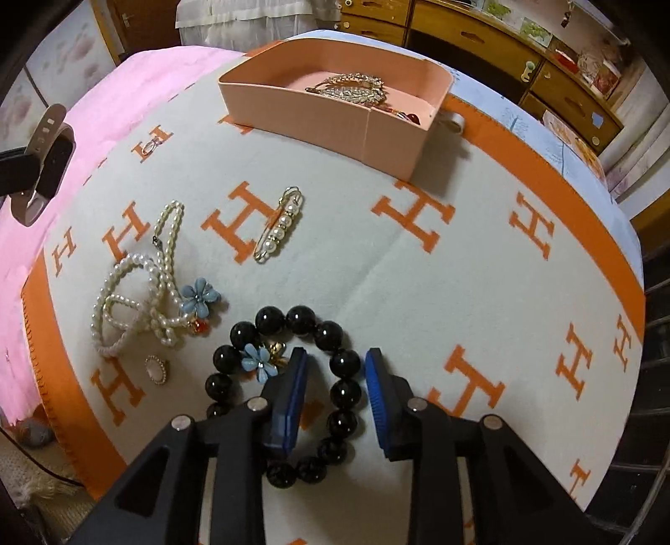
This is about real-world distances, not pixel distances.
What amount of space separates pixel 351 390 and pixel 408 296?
2.38 inches

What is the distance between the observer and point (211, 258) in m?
0.144

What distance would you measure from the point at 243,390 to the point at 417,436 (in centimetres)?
9.4

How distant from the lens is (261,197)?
157 mm

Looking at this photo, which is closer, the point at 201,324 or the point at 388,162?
the point at 201,324

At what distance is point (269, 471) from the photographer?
0.327 ft

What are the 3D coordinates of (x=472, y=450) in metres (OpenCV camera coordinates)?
(0.041, 0.049, 0.059)

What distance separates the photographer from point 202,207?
0.511ft

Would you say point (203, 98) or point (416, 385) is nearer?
point (416, 385)

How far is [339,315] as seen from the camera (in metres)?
0.136

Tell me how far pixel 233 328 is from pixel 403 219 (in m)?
0.118

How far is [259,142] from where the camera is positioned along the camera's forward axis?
17.4cm

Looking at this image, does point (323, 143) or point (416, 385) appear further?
point (323, 143)

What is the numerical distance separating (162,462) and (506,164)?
0.957ft

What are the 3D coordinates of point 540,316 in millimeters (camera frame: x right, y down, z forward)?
(143, 19, 136)

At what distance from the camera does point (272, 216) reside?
0.499 feet

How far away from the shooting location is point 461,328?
134mm

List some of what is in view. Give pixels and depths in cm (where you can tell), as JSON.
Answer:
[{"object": "black bead bracelet", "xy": [301, 319]}, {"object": "blanket", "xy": [418, 273], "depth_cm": 14.4}]
